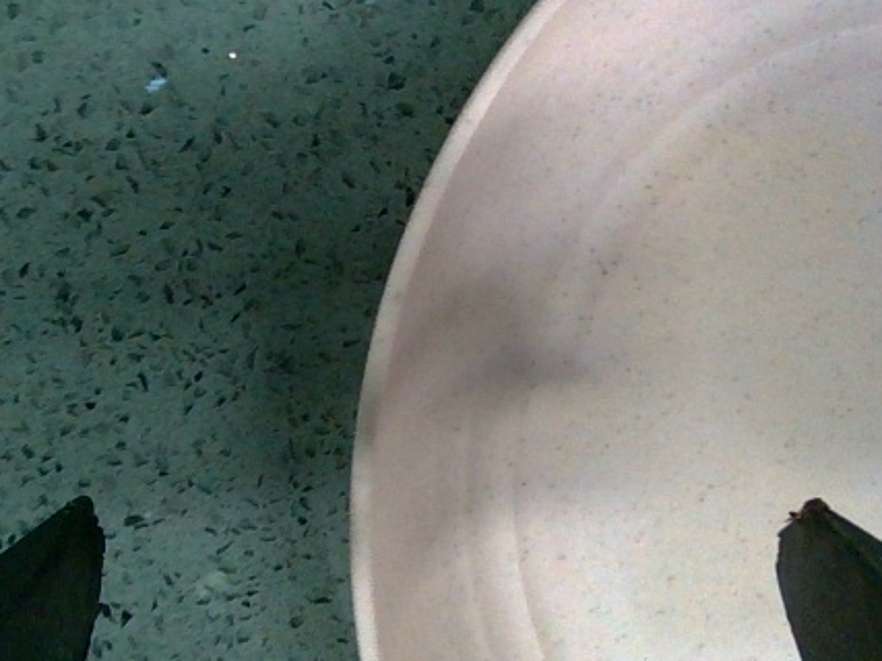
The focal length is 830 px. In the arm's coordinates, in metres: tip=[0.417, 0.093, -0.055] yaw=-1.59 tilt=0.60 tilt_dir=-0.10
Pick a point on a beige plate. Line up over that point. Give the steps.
Beige plate: at (707, 288)
Spot straight below the gripper: (412, 509)
Gap right in the picture: about 0.051 m
Gap up in the picture: about 0.037 m
Picture right, in the arm's axes = (cos(yaw), sin(yaw)) = (cos(-1.59), sin(-1.59)) = (-0.019, -1.000)
Picture up, in the arm's axes = (-sin(yaw), cos(yaw)) = (1.000, -0.019)
Move = gap right * picture right + gap up * picture up = 0.051 * (-0.019, -1.000) + 0.037 * (1.000, -0.019) = (0.036, -0.052) m
Target = tip + move = (0.417, 0.093) + (0.036, -0.052) = (0.453, 0.041) m
Distance to move = sqrt(0.036^2 + (-0.052)^2) = 0.063 m
Lined up before the move (within 0.02 m)? 0.063 >= 0.02, so no
